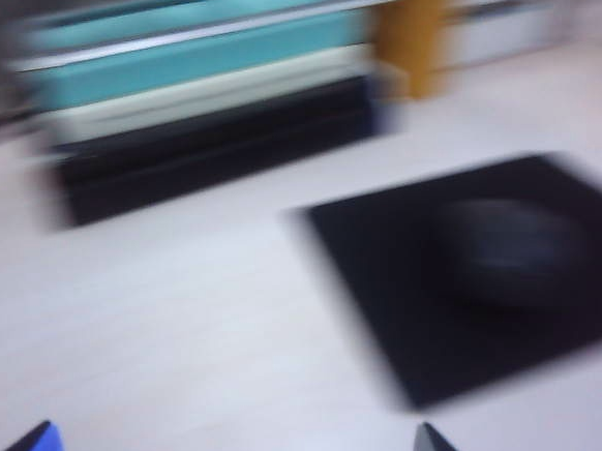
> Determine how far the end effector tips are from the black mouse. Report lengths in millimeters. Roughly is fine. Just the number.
199
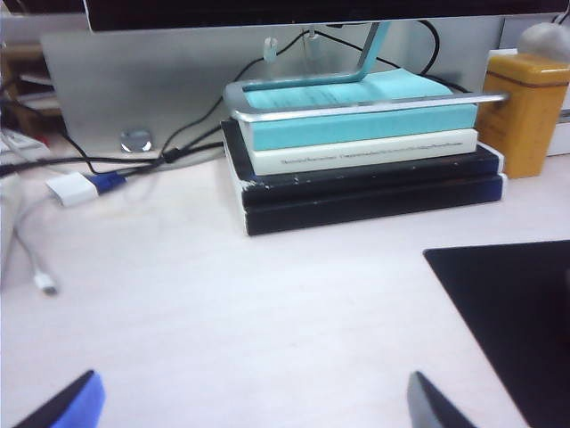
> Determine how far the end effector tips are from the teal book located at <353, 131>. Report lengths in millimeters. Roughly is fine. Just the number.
351
